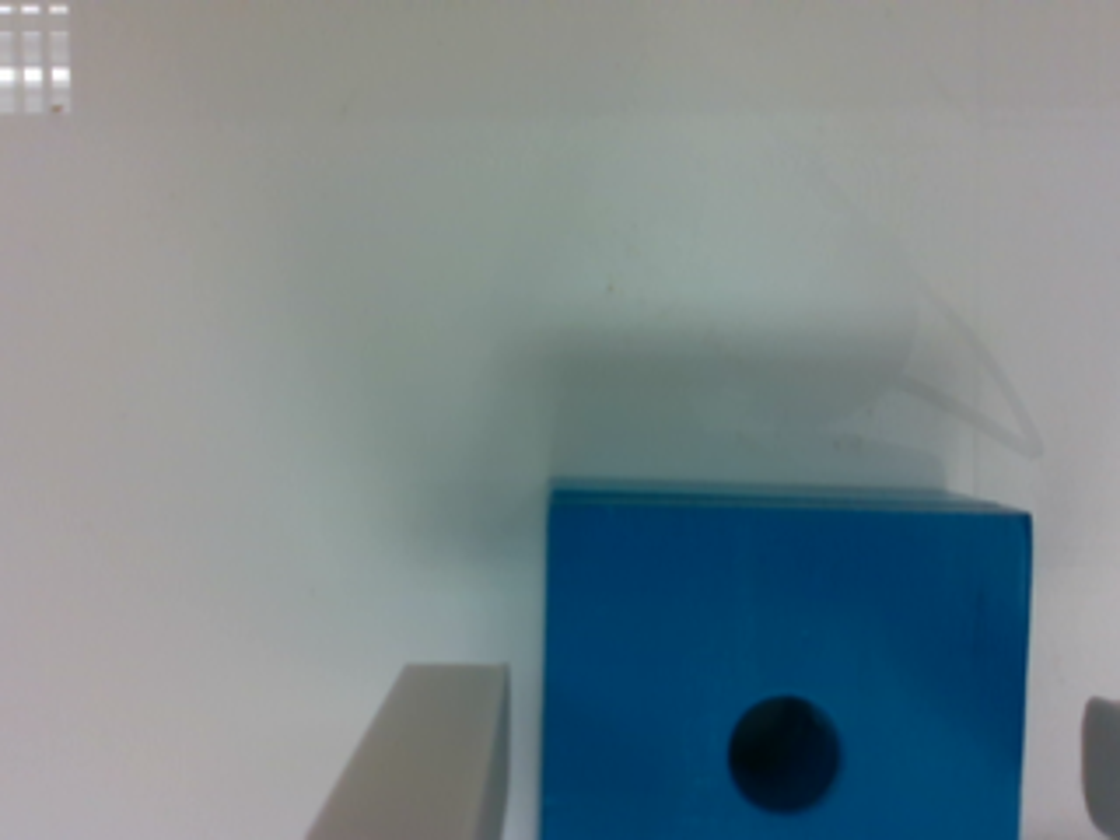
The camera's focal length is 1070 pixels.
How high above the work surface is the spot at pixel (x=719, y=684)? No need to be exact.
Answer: 3 centimeters
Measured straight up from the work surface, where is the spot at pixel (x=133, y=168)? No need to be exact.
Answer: 0 centimeters
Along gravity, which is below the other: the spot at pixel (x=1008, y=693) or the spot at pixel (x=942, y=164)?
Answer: the spot at pixel (x=942, y=164)
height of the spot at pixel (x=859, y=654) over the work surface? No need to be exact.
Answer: 3 centimeters
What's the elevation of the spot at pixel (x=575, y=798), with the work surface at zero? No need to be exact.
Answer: 3 centimeters
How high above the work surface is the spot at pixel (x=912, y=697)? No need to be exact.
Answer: 3 centimeters
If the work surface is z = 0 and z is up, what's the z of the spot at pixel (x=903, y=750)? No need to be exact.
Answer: 3 centimeters
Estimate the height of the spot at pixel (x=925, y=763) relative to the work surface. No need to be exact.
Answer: 3 centimeters
